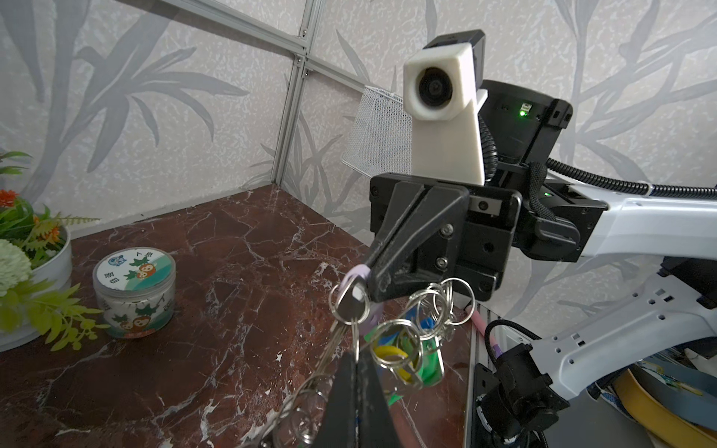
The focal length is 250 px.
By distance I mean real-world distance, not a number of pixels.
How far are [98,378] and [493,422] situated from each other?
1.842ft

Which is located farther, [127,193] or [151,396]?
[127,193]

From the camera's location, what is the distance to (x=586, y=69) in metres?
0.493

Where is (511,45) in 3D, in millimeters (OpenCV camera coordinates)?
(327, -351, 531)

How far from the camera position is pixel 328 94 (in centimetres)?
73.2

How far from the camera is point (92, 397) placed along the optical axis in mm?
290

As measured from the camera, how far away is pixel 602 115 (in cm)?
50.2

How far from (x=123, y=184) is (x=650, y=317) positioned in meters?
0.861

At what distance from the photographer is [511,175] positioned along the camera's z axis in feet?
0.725

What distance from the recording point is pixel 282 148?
32.71 inches

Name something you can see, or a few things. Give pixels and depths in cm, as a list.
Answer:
- keys [353,304]: 11.8 cm

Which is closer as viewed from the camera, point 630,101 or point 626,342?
point 626,342

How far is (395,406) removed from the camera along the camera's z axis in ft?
1.339

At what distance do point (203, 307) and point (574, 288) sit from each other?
808 millimetres

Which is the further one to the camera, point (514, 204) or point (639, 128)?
point (639, 128)

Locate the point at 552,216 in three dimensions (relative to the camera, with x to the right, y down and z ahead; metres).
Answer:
(0.171, -0.005, 0.221)

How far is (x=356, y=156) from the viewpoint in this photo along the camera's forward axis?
65.5 cm

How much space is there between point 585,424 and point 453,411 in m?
0.321
